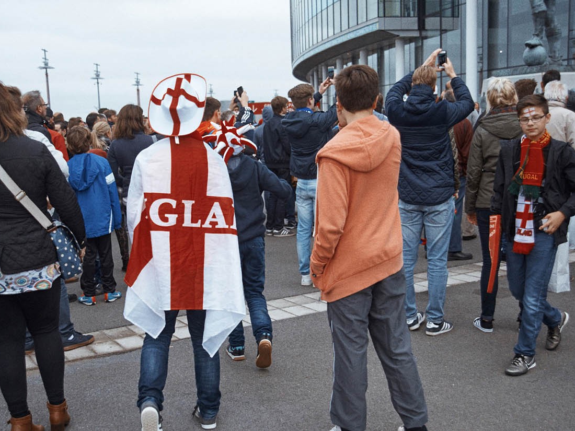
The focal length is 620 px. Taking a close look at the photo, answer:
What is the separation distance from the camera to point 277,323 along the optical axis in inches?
218

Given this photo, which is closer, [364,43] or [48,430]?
[48,430]

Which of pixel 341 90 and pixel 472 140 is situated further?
pixel 472 140

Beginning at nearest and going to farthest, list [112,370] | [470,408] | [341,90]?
[341,90] → [470,408] → [112,370]

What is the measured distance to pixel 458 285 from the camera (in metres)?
6.61

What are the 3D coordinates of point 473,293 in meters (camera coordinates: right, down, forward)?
(1.86, 0.78, 6.28)

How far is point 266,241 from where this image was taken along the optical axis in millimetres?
9723

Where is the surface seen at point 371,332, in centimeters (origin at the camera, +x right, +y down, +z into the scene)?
(44, 61, 325)

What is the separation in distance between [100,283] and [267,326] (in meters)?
3.09

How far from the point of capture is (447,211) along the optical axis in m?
4.98

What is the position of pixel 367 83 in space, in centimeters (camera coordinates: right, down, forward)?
(39, -65, 303)

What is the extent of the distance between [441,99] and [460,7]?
2494cm

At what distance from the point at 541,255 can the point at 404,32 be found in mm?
28667

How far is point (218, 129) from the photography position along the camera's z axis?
13.1 ft

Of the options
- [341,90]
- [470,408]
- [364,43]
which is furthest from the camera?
[364,43]

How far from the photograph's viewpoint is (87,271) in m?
6.33

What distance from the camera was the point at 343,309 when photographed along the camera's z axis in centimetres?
306

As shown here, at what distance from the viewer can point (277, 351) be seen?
481cm

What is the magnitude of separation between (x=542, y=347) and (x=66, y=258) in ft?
11.6

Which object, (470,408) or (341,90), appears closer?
(341,90)

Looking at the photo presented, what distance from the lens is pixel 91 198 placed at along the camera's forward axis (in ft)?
20.3

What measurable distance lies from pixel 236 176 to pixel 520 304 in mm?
2165

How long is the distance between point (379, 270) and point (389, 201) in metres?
0.35
